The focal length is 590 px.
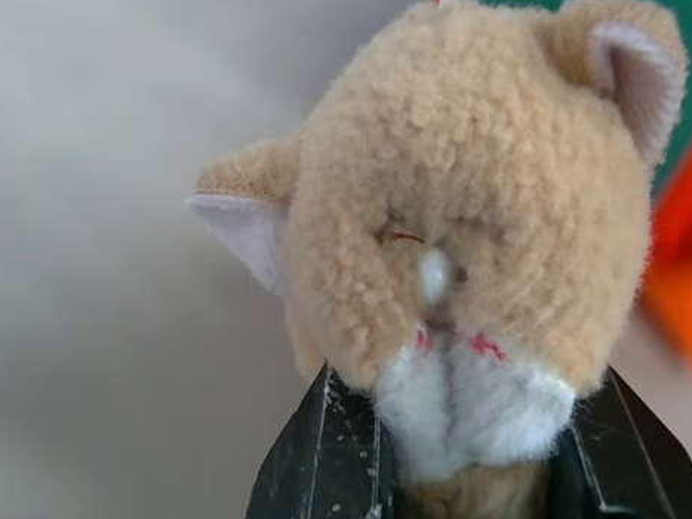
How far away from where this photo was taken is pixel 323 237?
66 millimetres

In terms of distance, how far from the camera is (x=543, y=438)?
0.201 ft

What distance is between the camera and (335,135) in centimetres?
6.8

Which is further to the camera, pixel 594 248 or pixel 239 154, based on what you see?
pixel 239 154

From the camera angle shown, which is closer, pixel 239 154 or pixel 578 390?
pixel 578 390

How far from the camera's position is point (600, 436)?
5.9 cm

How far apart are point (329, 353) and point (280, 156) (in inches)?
1.07

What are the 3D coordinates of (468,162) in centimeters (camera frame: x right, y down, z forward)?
(1.3, -1.0, 6.1)

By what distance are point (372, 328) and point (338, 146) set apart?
2.1 centimetres

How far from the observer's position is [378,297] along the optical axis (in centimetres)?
6.4

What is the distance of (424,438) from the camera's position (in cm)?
6.4

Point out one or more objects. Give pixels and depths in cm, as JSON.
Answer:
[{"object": "tan plush charm", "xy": [470, 264], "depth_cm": 6.2}]

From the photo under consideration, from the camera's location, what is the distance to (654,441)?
0.059 metres

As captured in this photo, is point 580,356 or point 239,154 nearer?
point 580,356

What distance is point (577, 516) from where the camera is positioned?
0.187 feet

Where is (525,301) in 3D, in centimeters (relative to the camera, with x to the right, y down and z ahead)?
(1.9, 0.4, 6.0)
